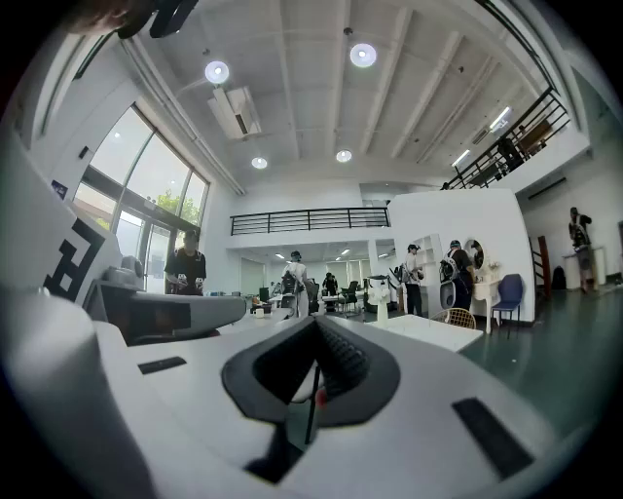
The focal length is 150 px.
farther from viewpoint point (396, 189) vs the table @ (428, 331): point (396, 189)
point (299, 214) camera range: 5.6 m
point (217, 168) distance from viewpoint: 4.2 m
range to point (293, 155): 5.6 m
viewer distance to point (442, 230): 2.7 m
